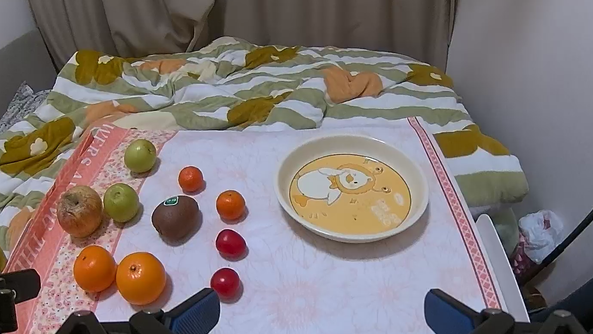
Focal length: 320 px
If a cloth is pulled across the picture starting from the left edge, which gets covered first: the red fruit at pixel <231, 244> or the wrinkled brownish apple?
The wrinkled brownish apple.

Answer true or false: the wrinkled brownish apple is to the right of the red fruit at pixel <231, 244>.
False.

